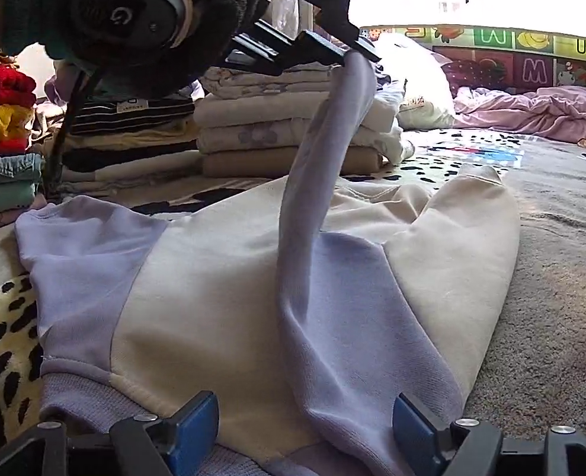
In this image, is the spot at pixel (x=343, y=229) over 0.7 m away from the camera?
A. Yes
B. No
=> B
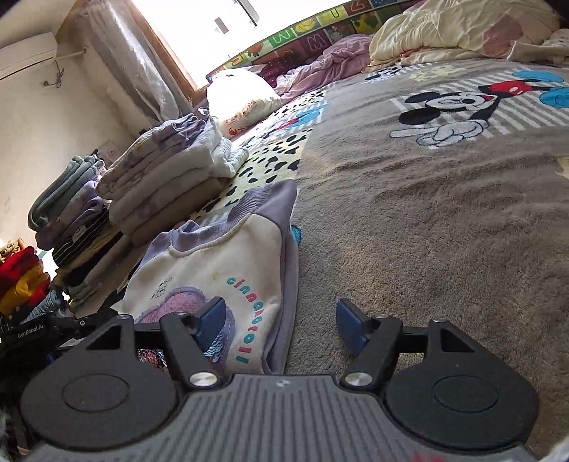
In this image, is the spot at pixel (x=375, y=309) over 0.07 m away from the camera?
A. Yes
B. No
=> A
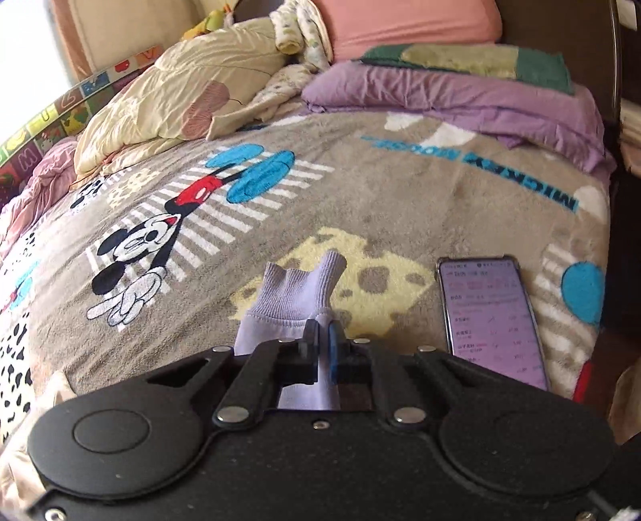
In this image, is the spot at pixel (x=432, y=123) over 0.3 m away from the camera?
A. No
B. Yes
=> B
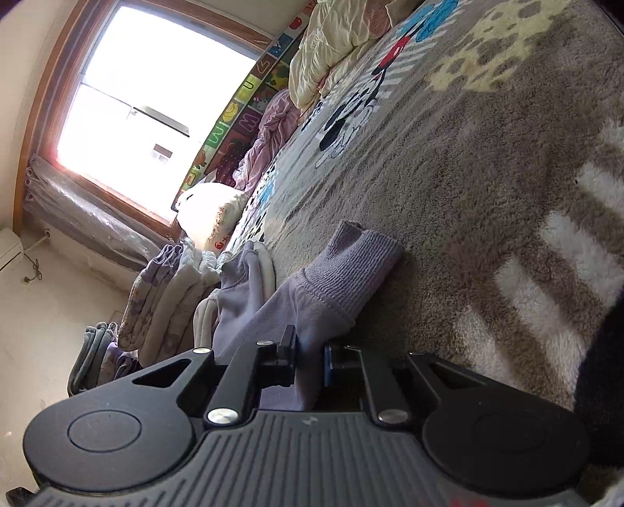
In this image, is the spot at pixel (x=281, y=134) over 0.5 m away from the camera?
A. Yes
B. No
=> A
